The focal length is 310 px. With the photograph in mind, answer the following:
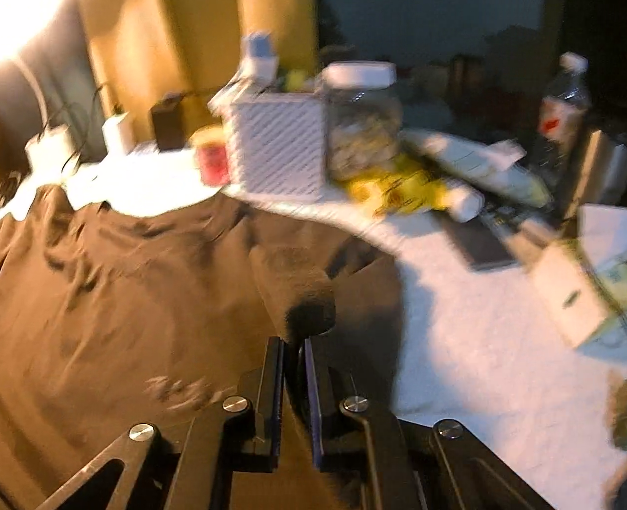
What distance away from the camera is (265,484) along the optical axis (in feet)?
0.39

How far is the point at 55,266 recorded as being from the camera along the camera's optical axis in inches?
8.60

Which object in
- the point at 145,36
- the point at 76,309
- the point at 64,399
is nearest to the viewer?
the point at 64,399

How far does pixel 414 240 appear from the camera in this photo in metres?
0.27

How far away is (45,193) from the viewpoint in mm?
249

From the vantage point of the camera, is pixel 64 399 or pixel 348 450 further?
pixel 64 399

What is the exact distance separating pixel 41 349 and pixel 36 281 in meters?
0.09

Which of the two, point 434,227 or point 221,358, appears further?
point 434,227

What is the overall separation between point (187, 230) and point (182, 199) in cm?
8.3

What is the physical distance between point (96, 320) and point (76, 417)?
3.11 inches

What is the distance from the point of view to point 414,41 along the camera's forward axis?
454 mm

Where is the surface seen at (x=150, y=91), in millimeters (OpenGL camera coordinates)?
(-213, 221, -325)

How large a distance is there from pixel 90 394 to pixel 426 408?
0.21 meters

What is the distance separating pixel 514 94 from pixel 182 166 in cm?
62.4

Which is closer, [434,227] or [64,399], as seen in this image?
[64,399]

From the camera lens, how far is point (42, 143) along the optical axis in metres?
0.32

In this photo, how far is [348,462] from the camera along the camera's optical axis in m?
0.06

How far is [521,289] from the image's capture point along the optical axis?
228 millimetres

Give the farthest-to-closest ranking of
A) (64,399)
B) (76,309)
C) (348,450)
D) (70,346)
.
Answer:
(76,309)
(70,346)
(64,399)
(348,450)

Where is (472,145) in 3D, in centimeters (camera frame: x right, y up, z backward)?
(15.4, 10.4, -25.3)

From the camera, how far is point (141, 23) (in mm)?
245

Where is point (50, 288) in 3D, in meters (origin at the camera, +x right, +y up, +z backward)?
(-0.236, -0.029, -0.201)

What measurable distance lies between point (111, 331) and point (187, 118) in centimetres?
28.7
